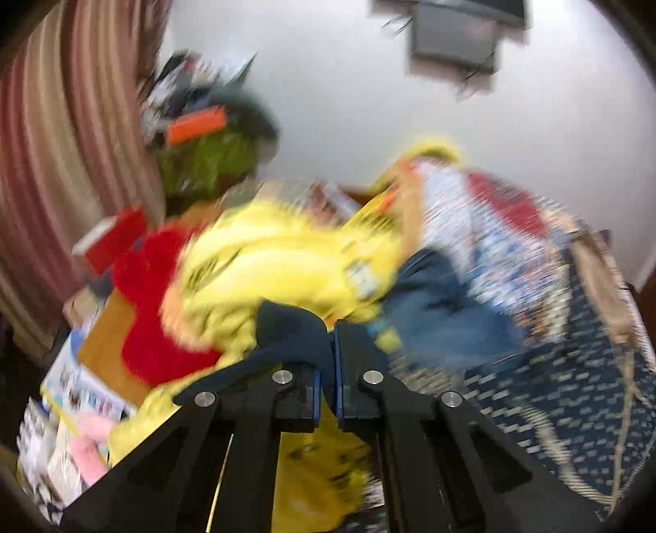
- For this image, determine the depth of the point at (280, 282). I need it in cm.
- Its depth is about 23.8 centimetres.
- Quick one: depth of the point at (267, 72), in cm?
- I'd say 99.1 centimetres.
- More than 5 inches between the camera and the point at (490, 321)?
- yes
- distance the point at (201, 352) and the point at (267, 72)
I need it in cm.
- They're about 133.6 centimetres apart.
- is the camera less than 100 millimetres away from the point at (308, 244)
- no
